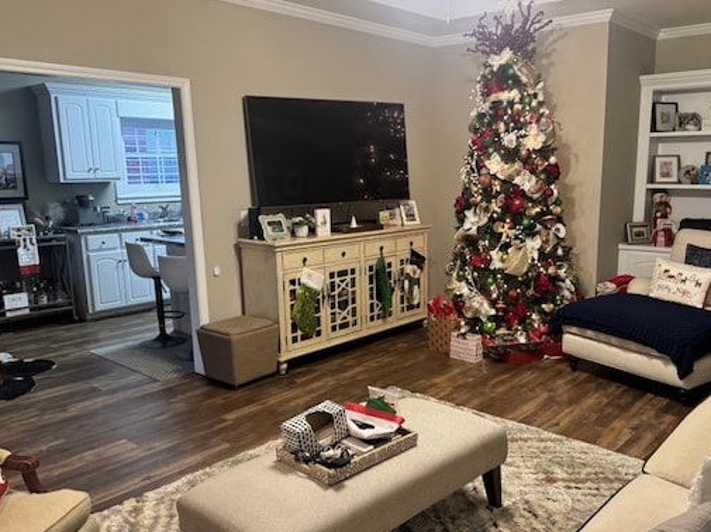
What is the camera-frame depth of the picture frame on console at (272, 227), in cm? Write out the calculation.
Edge pixels: (260, 226), (290, 226)
Real size across the view ≈ 21.9 cm
Apparent size = 290 - 260 = 30 px
Focal length ≈ 640 px
Distance from the camera = focal length · real size / apparent size = 640 · 21.9 / 30 = 467.2 cm
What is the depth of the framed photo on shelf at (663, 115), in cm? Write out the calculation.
Edge pixels: (664, 101), (664, 132)
Real size across the view ≈ 27.9 cm
Apparent size = 132 - 101 = 31 px
Distance from the camera = focal length · real size / apparent size = 640 · 27.9 / 31 = 576.0 cm
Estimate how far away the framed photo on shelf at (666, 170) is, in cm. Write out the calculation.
Edge pixels: (666, 155), (666, 183)
Real size across the view ≈ 25.9 cm
Apparent size = 183 - 155 = 28 px
Distance from the camera = focal length · real size / apparent size = 640 · 25.9 / 28 = 592.0 cm
